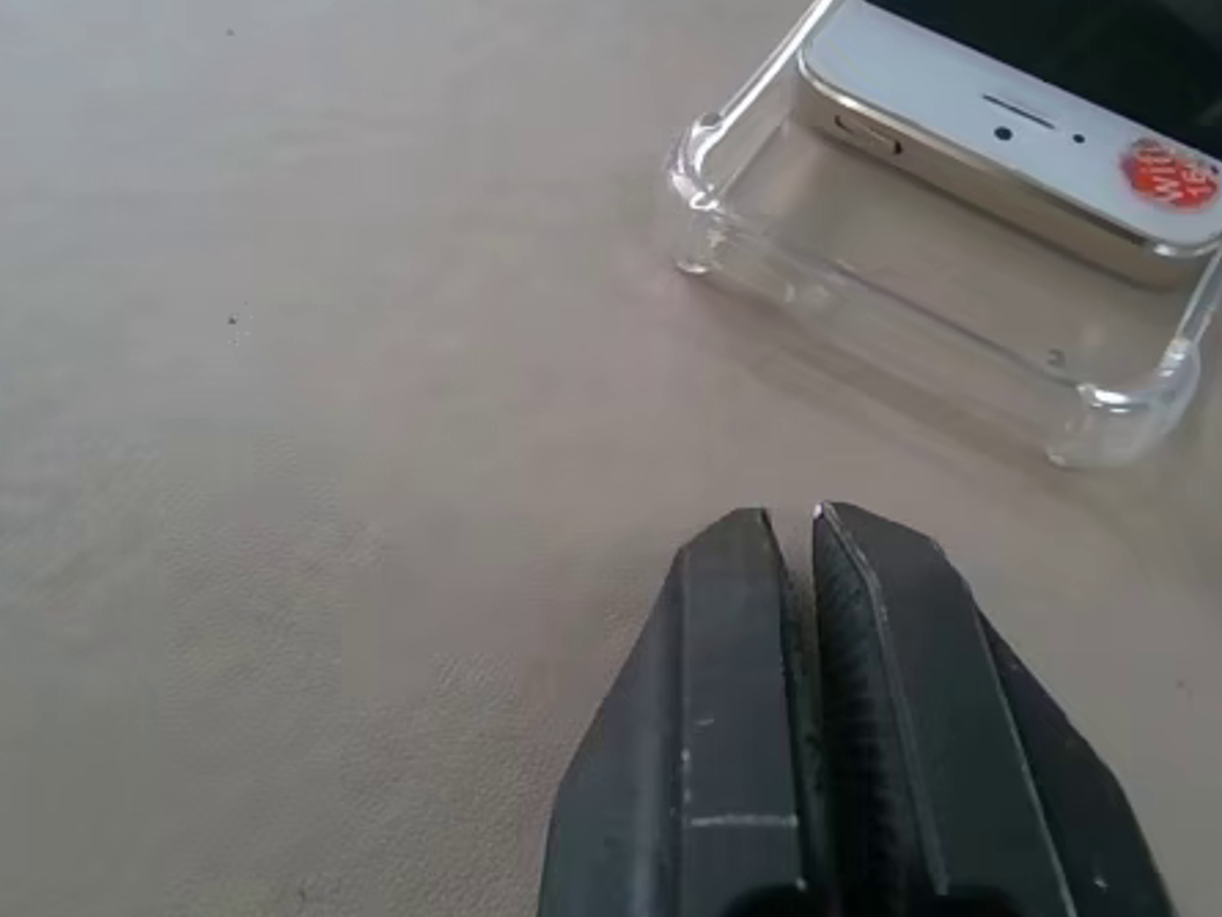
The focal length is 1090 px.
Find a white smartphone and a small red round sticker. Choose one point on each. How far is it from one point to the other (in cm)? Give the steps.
White smartphone: at (1086, 31), depth ≈ 13.3 cm
Small red round sticker: at (1171, 177), depth ≈ 12.2 cm
Offset across the image ≈ 2.2 cm
Depth offset = 13.3 - 12.2 = 1.1 cm
Total distance = sqrt(offset across the image^2 + depth offset^2) = sqrt(2.2^2 + 1.1^2) = 2.5 cm
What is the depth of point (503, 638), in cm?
10.2
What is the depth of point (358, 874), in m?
0.089
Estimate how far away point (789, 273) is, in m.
0.131
